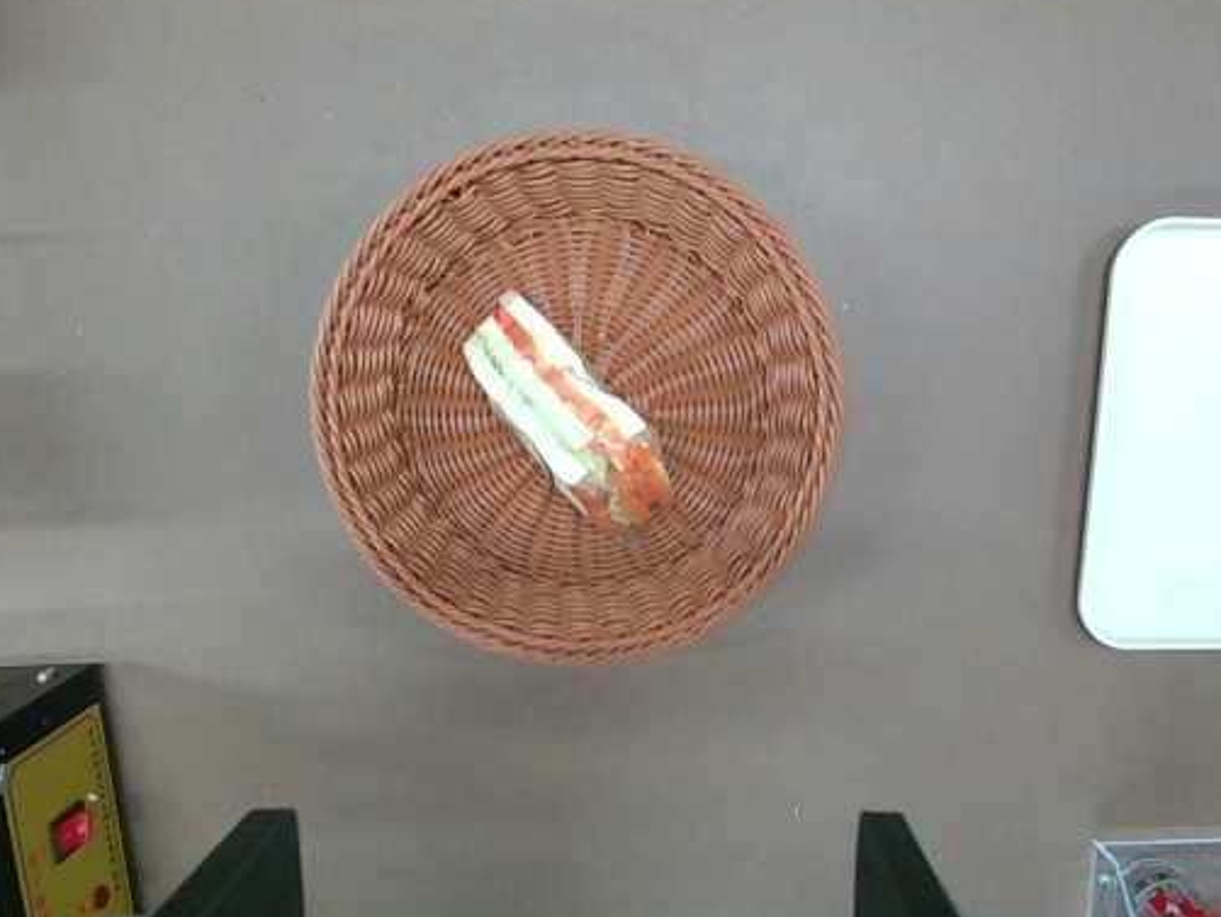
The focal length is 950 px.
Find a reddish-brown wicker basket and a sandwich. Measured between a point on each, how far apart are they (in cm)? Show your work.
Reddish-brown wicker basket: at (397, 512), depth ≈ 55.4 cm
Sandwich: at (567, 409), depth ≈ 46.7 cm
Offset across the image ≈ 11.9 cm
Depth offset = 55.4 − 46.7 = 8.7 cm
Distance = √(offset across the image² + depth offset²) = √(11.9² + 8.7²) = 14.7 cm
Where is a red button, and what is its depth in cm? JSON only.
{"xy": [64, 828], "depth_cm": 54.3}
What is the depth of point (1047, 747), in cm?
62.8
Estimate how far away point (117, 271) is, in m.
0.556
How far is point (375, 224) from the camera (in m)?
0.499
